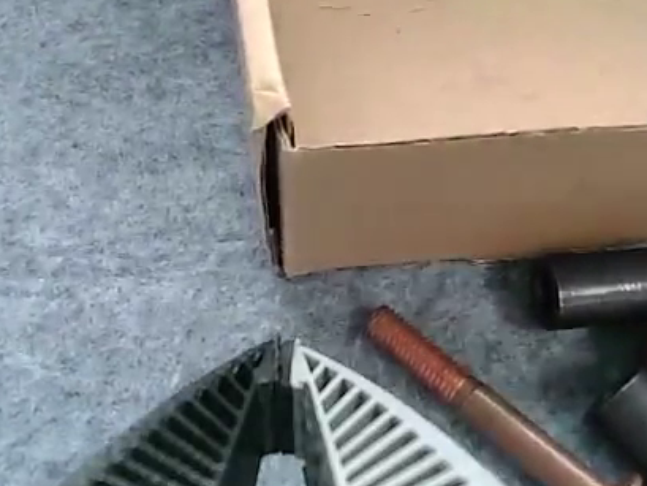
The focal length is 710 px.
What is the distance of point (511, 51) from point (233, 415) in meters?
0.147

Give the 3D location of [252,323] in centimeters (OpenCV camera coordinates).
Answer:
(-1.8, 2.0, 17.6)

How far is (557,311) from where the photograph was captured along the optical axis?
0.166 meters

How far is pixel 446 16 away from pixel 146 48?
90 mm

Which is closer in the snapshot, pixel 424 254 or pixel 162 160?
pixel 424 254

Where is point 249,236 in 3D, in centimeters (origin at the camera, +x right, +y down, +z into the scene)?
(-1.9, -0.2, 18.6)

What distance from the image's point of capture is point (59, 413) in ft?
0.542

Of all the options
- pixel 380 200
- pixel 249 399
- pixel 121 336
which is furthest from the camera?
pixel 121 336

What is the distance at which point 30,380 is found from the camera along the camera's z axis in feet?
0.551

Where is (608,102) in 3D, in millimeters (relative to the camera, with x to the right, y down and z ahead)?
(80, -39, 202)

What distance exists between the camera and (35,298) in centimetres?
17.7

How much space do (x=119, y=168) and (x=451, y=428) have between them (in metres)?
0.110

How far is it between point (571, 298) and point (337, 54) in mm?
96

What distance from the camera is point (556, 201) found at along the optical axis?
6.15 inches

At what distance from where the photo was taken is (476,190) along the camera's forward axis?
0.146 meters

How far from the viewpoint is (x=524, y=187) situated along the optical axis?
148 millimetres

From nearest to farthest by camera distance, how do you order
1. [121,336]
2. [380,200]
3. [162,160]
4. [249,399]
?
[249,399], [380,200], [121,336], [162,160]

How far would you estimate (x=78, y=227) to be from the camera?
18.6 centimetres

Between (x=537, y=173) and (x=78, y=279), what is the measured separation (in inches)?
4.45

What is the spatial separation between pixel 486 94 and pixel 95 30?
4.58 inches

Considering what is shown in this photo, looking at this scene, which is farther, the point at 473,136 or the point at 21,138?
the point at 21,138

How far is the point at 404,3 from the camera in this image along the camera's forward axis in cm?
21.6

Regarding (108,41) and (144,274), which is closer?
(144,274)
